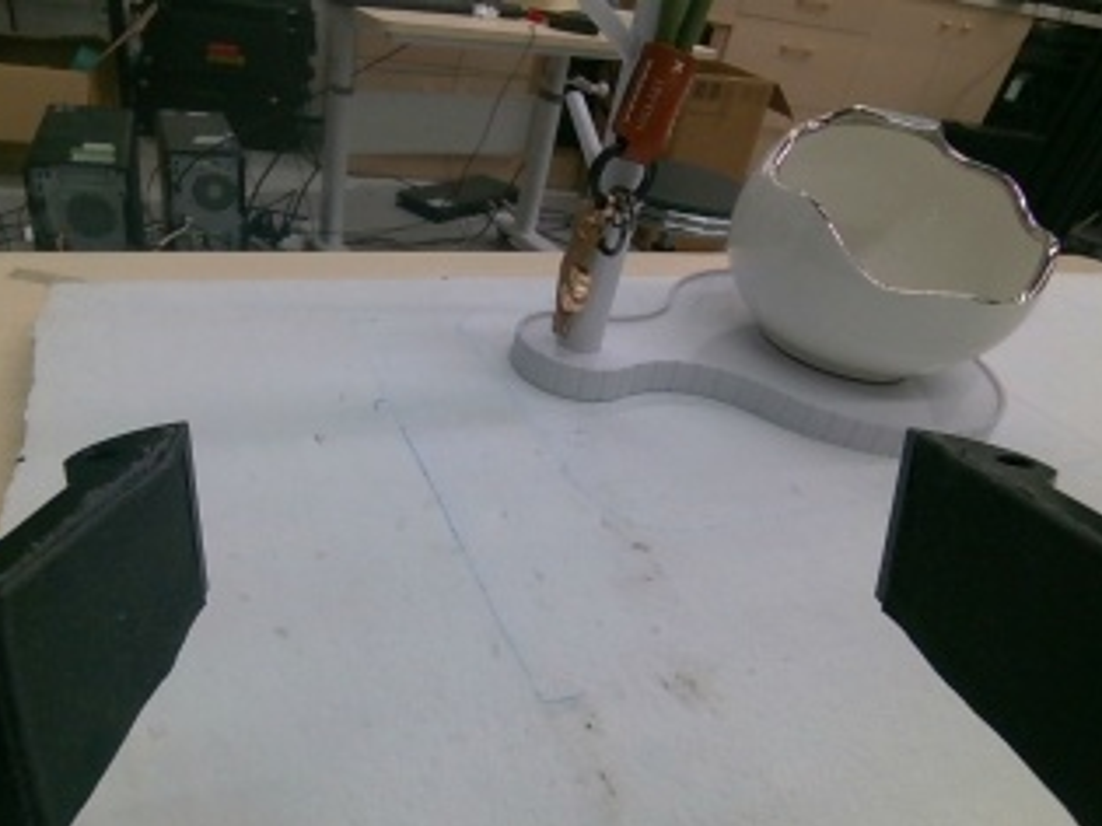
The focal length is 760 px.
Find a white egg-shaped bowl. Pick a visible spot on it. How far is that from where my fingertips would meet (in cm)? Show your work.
Where the fingertips would meet: pixel (535, 462), depth ≈ 11.2 cm
White egg-shaped bowl: pixel (890, 246), depth ≈ 39.4 cm
Ahead = object depth - fingertip depth = 39.4 - 11.2 = 28.2 cm
Right of the fingertips ≈ 21.3 cm
Down from the fingertips ≈ -9.6 cm
Total distance = sqrt(ahead^2 + right^2 + down^2) = sqrt(28.2^2 + 21.3^2 + (-9.6)^2) = 36.6 cm
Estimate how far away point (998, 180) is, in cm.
35.4
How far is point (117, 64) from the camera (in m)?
2.351
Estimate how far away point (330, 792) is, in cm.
16.9
